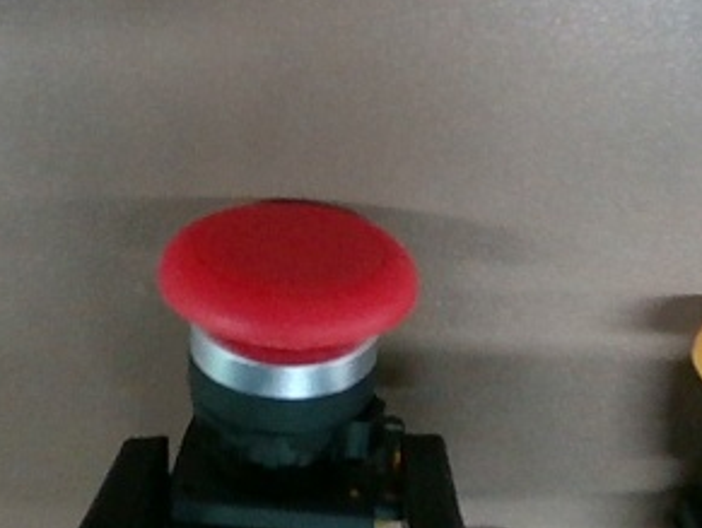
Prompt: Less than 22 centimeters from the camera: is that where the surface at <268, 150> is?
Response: Yes

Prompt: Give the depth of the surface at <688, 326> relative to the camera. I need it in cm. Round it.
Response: Roughly 16 centimeters

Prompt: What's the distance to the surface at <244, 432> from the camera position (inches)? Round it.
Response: Roughly 6 inches

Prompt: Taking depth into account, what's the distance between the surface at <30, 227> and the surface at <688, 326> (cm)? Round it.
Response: Roughly 11 centimeters

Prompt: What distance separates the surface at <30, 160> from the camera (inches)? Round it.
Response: Roughly 6 inches

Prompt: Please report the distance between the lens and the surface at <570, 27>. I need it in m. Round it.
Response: Roughly 0.14 meters

